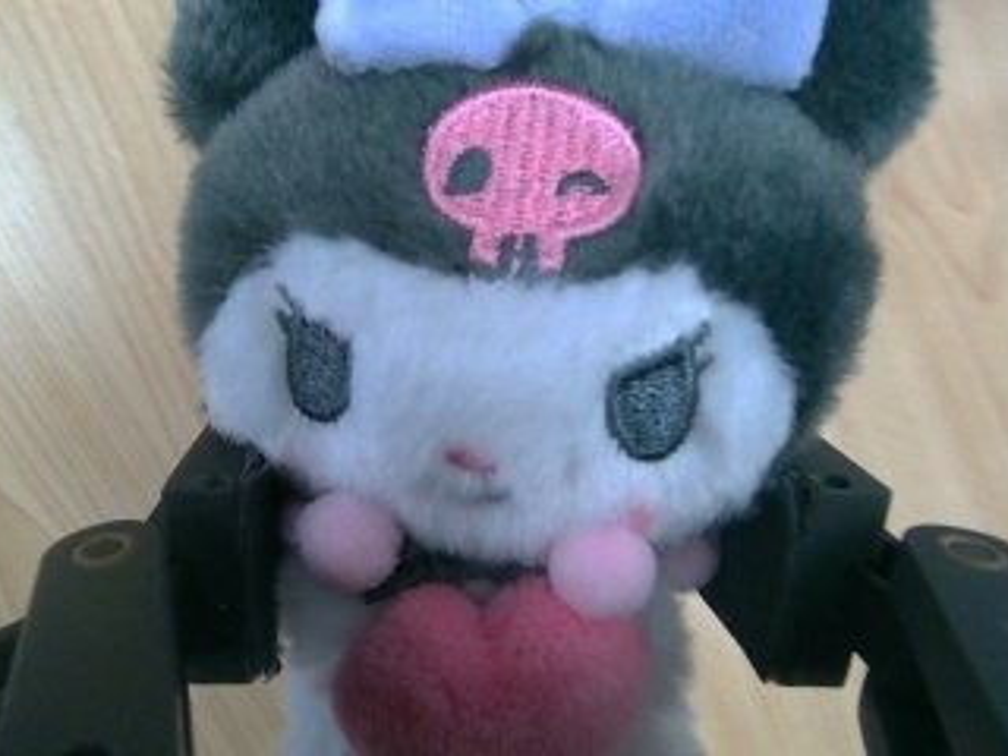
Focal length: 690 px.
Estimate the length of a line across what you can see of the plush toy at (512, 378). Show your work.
Actual span: about 6.8 cm
Endpoints: (206, 378), (839, 378)
Apparent span = 839 - 206 = 633 px
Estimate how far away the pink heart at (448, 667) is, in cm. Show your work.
Actual span: about 3.2 cm
Endpoints: (338, 667), (650, 667)
Apparent span = 650 - 338 = 312 px
Distance = focal length * actual span / apparent span = 690 * 3.2 / 312 = 7.1 cm
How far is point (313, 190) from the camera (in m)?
0.066
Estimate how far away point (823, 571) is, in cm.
7.2
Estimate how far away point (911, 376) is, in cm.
19.6
